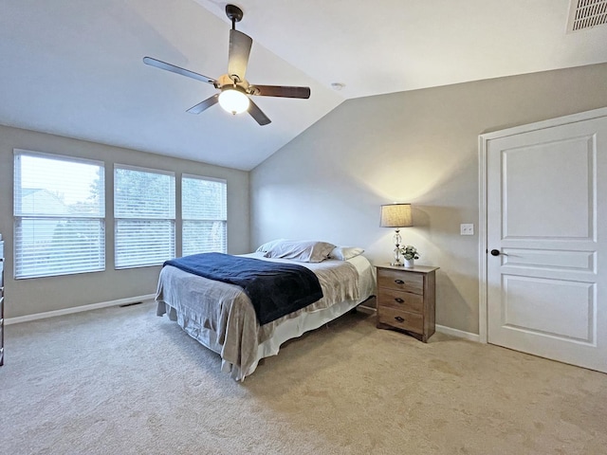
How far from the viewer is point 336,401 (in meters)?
1.89

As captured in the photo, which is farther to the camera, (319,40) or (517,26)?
(319,40)

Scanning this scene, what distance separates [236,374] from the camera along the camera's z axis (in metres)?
2.15

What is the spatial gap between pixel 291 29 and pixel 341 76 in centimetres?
92

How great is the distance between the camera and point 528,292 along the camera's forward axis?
8.43ft

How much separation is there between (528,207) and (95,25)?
13.7 ft

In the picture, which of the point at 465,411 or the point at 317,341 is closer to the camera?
the point at 465,411

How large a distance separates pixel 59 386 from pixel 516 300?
397 cm

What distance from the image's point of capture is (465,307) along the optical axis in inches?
116

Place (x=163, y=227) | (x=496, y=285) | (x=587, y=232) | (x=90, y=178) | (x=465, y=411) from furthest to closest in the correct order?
1. (x=163, y=227)
2. (x=90, y=178)
3. (x=496, y=285)
4. (x=587, y=232)
5. (x=465, y=411)

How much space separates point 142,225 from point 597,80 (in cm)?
557

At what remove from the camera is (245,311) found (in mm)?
2121

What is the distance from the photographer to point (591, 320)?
89.1 inches

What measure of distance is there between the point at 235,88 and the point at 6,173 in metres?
3.30

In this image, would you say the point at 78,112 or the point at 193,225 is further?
the point at 193,225

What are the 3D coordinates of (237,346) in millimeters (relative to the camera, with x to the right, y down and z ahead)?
(-503, 907, 2088)

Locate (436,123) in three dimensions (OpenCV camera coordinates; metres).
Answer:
(1.53, -1.19, 3.14)

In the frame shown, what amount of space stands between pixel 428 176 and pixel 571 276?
1578 mm

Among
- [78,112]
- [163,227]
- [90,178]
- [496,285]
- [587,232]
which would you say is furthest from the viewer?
[163,227]

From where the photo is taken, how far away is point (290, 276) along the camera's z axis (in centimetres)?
254

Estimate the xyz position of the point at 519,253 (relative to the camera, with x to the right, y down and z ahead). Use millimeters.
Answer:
(2060, 249, 2615)

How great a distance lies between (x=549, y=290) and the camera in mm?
2459

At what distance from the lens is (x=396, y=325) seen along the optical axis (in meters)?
3.03
